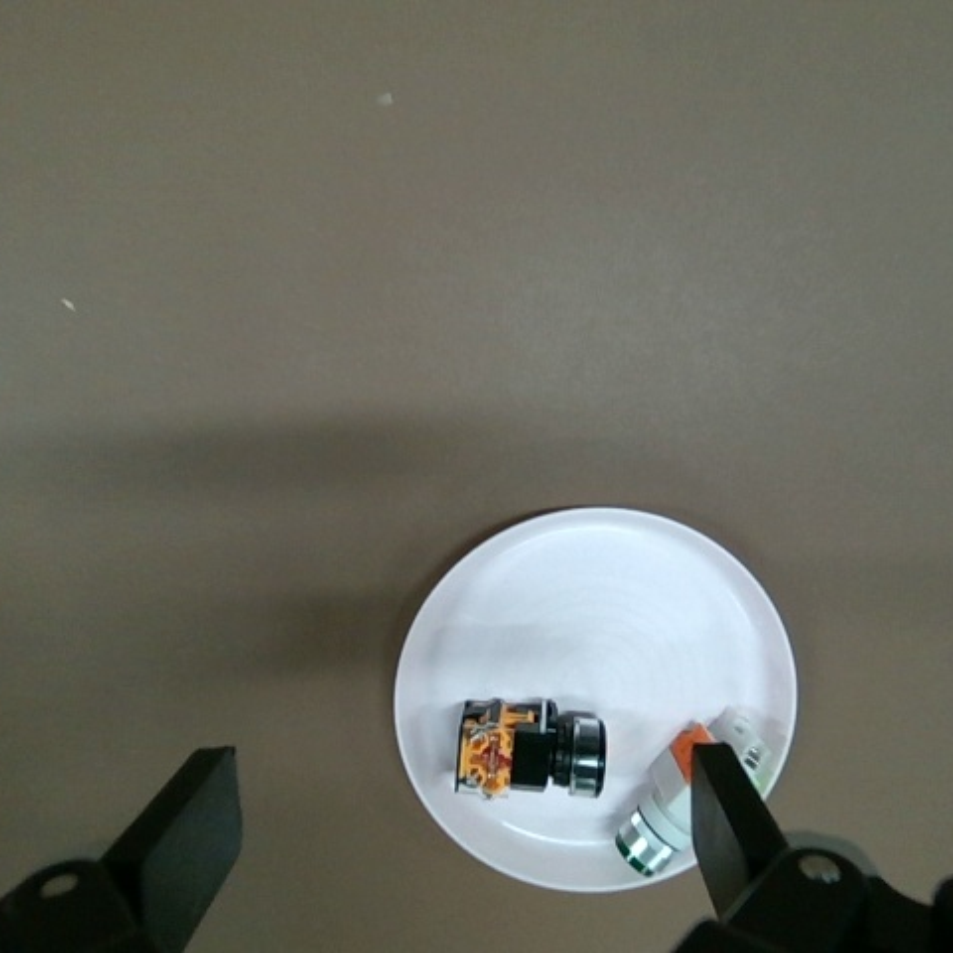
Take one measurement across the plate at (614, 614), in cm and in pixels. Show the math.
Actual span: about 18.4 cm
Edge pixels: (454, 840), (727, 554)
Span in the image = sqrt((727 - 454)^2 + (840 - 554)^2) = 395 px
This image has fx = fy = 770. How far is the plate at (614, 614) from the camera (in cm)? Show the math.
Depth = focal length * actual span / span in the image = 770 * 18.4 / 395 = 35.9 cm
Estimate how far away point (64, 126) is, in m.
0.332
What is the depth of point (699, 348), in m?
0.350
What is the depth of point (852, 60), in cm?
33.7
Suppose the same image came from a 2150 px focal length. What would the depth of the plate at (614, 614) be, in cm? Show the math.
Depth = focal length * actual span / span in the image = 2150 * 18.4 / 395 = 100.2 cm
